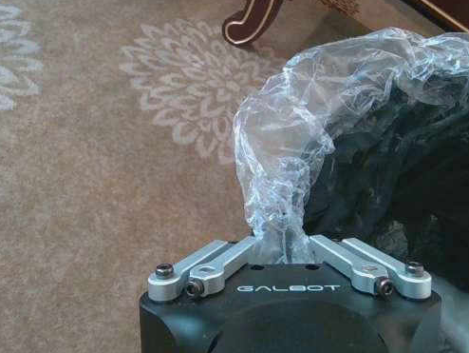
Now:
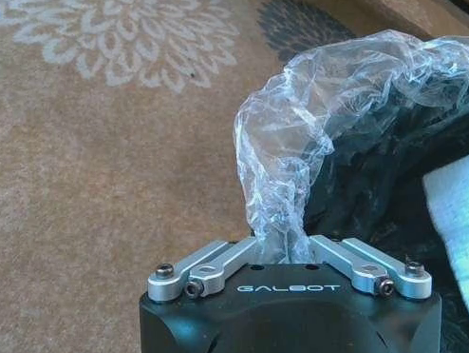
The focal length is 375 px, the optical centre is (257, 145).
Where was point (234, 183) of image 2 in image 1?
hidden
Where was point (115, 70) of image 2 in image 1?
[225, 151]
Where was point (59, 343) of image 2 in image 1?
out of view
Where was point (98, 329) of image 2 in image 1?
out of view
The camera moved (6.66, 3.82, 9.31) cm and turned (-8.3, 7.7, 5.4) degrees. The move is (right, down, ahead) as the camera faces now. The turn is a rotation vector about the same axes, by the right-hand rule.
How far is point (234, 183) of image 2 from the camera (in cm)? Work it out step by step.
Same point in image 1: hidden, so can't triangulate
Depth ≈ 56.0 cm
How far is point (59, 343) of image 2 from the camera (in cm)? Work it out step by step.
Same point in image 1: out of view, so can't triangulate
Depth ≈ 35.5 cm
